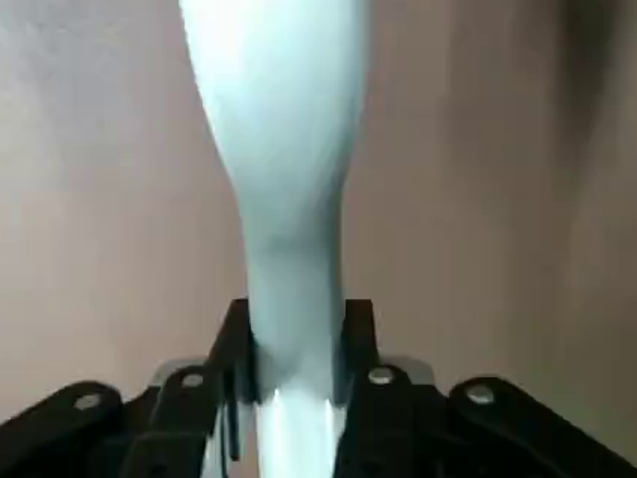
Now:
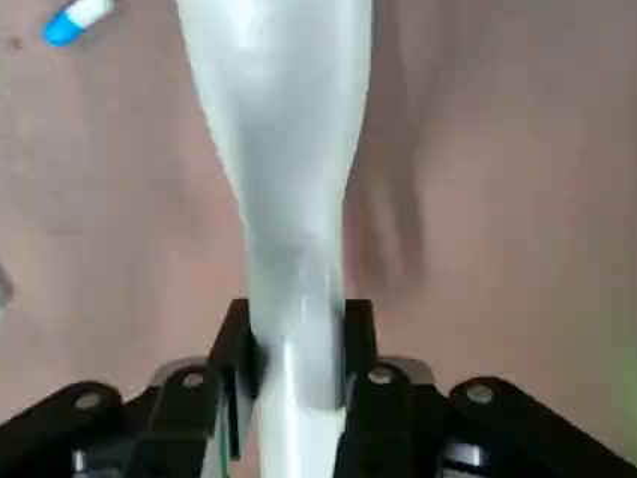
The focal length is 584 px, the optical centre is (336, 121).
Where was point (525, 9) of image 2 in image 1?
[58, 99]
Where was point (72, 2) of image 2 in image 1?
out of view
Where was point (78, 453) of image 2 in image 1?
on the gripper
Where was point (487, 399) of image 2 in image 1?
on the gripper
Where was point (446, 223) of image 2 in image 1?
[40, 224]
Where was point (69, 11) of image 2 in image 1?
out of view
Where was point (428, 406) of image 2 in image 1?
on the gripper
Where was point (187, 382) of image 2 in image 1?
on the gripper
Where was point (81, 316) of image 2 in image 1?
out of view
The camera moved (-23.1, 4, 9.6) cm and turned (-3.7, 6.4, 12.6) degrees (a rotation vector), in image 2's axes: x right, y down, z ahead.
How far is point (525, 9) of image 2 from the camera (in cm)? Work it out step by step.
Same point in image 1: (58, 99)
Lens distortion: small
Corrected for the turn = (58, 99) rotated by (3.7, -6.4, -12.6) degrees = (-29, 132)
Parallax in x = -29 - 525 = -554 px
Pixels from centre = -29 - 336 = -365 px
Depth = (focal length * move right - pixels from centre * move ahead) / parallax = (584 * (-23.1) - (-365) * 9.6) / (-554) = (-13490.4 - (-3504)) / (-554) = -9986.4 / (-554) = 18.0 cm
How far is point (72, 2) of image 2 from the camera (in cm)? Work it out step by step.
Same point in image 1: out of view, so can't triangulate
Depth: about 15.1 cm
